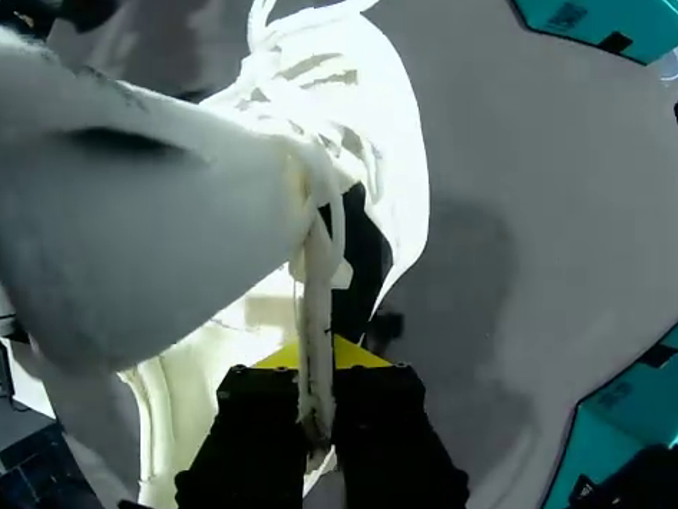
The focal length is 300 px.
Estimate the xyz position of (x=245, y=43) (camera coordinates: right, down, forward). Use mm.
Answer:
(-77, -179, 205)

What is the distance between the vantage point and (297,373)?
0.286 feet

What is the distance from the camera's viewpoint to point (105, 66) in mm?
202

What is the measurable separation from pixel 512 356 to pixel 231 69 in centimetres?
33.6

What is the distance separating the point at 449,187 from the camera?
21.2cm

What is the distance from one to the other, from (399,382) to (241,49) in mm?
263

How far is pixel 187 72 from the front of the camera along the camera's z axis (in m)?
0.205

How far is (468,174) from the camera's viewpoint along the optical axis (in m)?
0.212

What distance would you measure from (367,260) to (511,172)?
0.138m

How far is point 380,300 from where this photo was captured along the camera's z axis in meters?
0.214

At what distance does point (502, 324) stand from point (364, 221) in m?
0.141

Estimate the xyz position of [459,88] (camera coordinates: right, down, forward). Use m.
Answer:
(0.102, -0.134, 0.209)

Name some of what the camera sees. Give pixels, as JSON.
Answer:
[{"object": "shoe tongue", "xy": [115, 227]}]

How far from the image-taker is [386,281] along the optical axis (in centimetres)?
20.7

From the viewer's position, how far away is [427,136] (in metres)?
0.211
